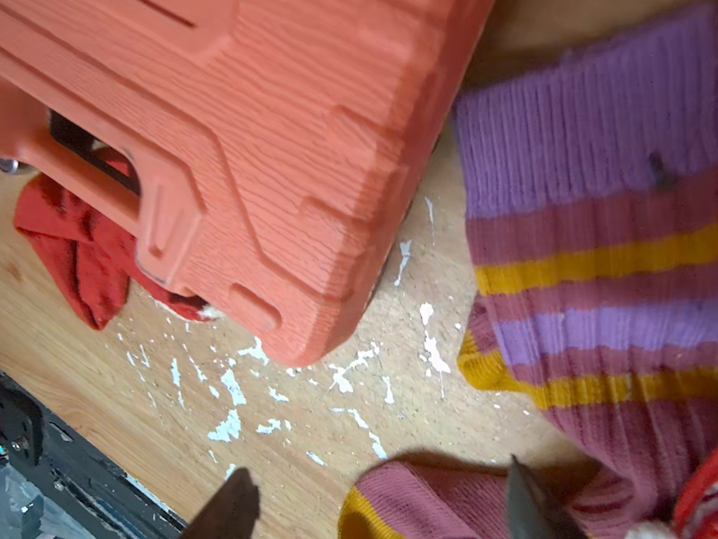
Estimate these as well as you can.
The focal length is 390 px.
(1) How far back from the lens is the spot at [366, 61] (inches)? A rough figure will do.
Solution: 4
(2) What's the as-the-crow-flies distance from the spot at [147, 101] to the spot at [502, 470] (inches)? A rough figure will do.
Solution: 8
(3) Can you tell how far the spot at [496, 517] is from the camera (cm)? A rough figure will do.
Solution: 18
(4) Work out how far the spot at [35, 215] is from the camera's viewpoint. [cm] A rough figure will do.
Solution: 24
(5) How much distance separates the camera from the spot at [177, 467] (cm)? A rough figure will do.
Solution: 30
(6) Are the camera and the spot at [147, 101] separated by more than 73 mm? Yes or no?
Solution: yes
